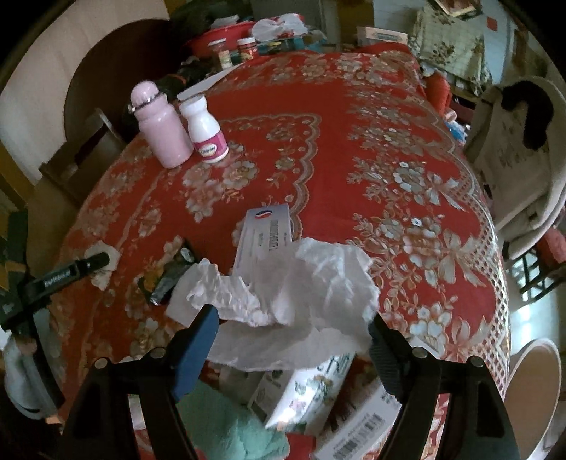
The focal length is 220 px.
**Quick one: the crumpled white tissue at (304, 283) nearer the lens than the dark snack wrapper at (169, 276)?**
Yes

**How far from the camera would you say the milk box at (311, 389) is in centimeters?**
~11.6 centimetres

**Give me the depth of the teal cloth at (234, 432). In centimeters, please.**
~10.2 centimetres

**what depth is the barcode box at (357, 427) at
In centimeters, please.**
~9.5 centimetres

**How far is the surface at (214, 262) to the milk box at (311, 389) in centimeters?**
~16.2 centimetres

**From this vantage point, how far off is the wad at (112, 253) in centimeters?**
~23.2 centimetres

**What's the length of the vector from the teal cloth at (234, 432) to the crumpled white tissue at (304, 283) in centimeters?**
~10.9 centimetres

**Now find how far the dark snack wrapper at (169, 276) is from the barcode box at (357, 427). In centimeters, please.**
~20.6 centimetres

